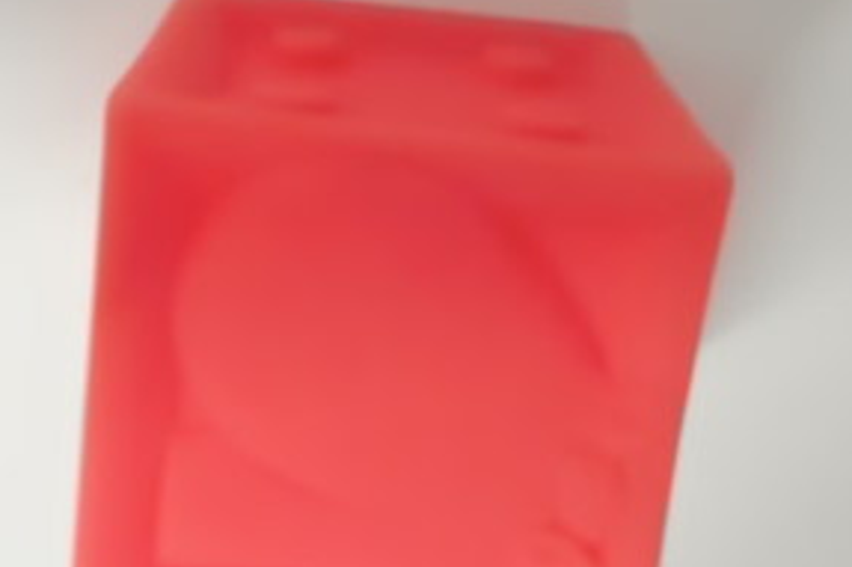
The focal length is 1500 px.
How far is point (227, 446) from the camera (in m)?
0.14
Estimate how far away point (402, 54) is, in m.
0.15
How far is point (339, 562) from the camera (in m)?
0.14
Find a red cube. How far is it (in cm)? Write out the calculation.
Position in the image: (414, 241)
Endpoints: (97, 306), (691, 367)
Apparent size = √((691 − 97)² + (367 − 306)²) = 597 px
Physical size ≈ 5.3 cm
Depth = focal length × physical size / apparent size = 1500 × 5.3 / 597 = 13.3 cm
